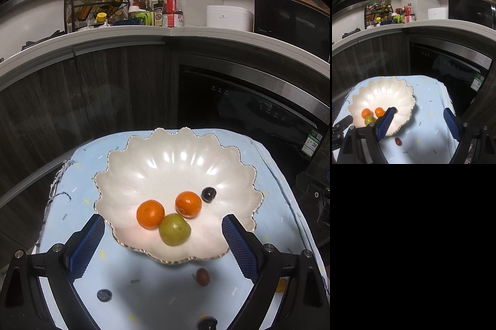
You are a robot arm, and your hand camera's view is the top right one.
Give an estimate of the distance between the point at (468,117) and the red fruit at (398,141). My estimate is 434 millimetres.
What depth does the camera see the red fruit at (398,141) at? The depth is 183 millimetres.
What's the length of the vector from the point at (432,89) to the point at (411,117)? approx 169 millimetres
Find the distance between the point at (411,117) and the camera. About 264 millimetres.
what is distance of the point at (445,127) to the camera Maybe 217 millimetres.
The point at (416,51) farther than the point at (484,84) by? Depth difference is 335 millimetres.
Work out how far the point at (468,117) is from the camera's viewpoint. Roughly 365 millimetres.
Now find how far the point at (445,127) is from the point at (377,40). I get 654 millimetres.
